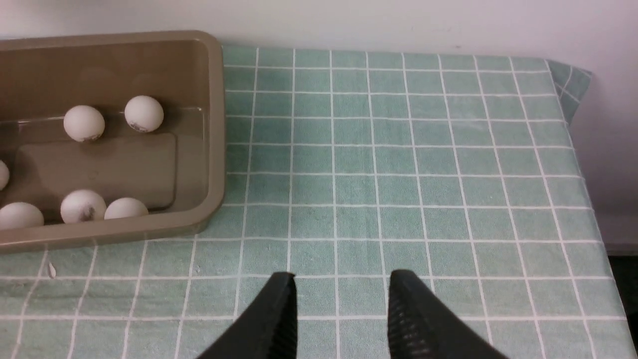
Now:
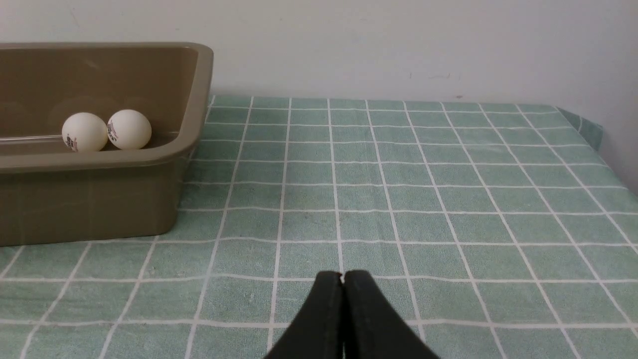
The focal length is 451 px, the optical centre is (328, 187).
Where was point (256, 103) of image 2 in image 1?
[261, 60]
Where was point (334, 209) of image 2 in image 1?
[332, 204]
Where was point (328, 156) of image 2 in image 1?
[329, 137]
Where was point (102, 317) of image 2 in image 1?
[171, 312]
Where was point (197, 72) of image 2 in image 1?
[211, 89]
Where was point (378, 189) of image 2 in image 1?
[370, 179]
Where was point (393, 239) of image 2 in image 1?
[376, 237]
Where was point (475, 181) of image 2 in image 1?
[452, 169]
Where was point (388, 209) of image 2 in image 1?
[375, 204]
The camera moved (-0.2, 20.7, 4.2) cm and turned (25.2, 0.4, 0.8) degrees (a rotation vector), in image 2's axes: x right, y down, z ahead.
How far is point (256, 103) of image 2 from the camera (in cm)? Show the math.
In image 1: (261, 60)
Lens distortion: small
Corrected for the turn = (261, 60) rotated by (-25.2, -0.4, -0.8) degrees = (259, 263)
Parallax in y = 263 - 103 = 160 px
Pixels from centre = 263 - 187 = 76 px
Depth = (focal length * move down - pixels from centre * move ahead) / parallax = (451 * 20.7 - 76 * 4.2) / 160 = (9335.7 - 319.2) / 160 = 9016.5 / 160 = 56.4 cm
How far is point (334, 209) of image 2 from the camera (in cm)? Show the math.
In image 1: (332, 204)
Lens distortion: small
Corrected for the turn = (332, 204) rotated by (-25.2, -0.4, -0.8) degrees = (331, 420)
Parallax in y = 420 - 209 = 211 px
Pixels from centre = 420 - 187 = 233 px
Depth = (focal length * move down - pixels from centre * move ahead) / parallax = (451 * 20.7 - 233 * 4.2) / 211 = (9335.7 - 978.6) / 211 = 8357.1 / 211 = 39.6 cm
